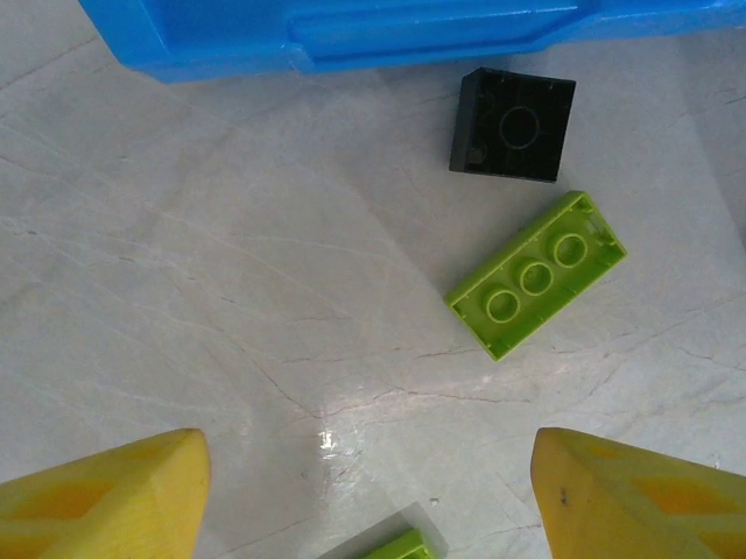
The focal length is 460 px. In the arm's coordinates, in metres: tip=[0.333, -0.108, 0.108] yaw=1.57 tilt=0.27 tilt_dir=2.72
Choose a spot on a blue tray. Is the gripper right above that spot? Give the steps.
Blue tray: pixel (169, 40)
Where the gripper would land: (342, 323)
Offset right in the picture ≈ -0.039 m
Offset up in the picture ≈ 0.085 m
Picture right, in the arm's axes = (cos(yaw), sin(yaw)) = (cos(1.57), sin(1.57)) = (0.001, 1.000)
Picture up, in the arm's axes = (-sin(yaw), cos(yaw)) = (-1.000, 0.001)
Move = offset right × picture right + offset up × picture up = -0.039 × (0.001, 1.000) + 0.085 × (-1.000, 0.001) = (-0.085, -0.039) m
Goal = tip + move = (0.333, -0.108) + (-0.085, -0.039) = (0.248, -0.147) m
Distance to move = √((-0.085)² + (-0.039)²) = 0.094 m
Lined up (within 0.02 m)? 0.094 ≥ 0.02, so no
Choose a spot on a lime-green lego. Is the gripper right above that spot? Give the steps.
Lime-green lego: pixel (568, 247)
Where the gripper would land: (342, 323)
Offset right in the picture ≈ 0.086 m
Offset up in the picture ≈ 0.030 m
Picture right, in the arm's axes = (cos(yaw), sin(yaw)) = (cos(1.57), sin(1.57)) = (0.001, 1.000)
Picture up, in the arm's axes = (-sin(yaw), cos(yaw)) = (-1.000, 0.001)
Move = offset right × picture right + offset up × picture up = 0.086 × (0.001, 1.000) + 0.030 × (-1.000, 0.001) = (-0.030, 0.086) m
Goal = tip + move = (0.333, -0.108) + (-0.030, 0.086) = (0.303, -0.022) m
Distance to move = √((-0.030)² + 0.086²) = 0.091 m
Lined up (within 0.02 m)? 0.091 ≥ 0.02, so no
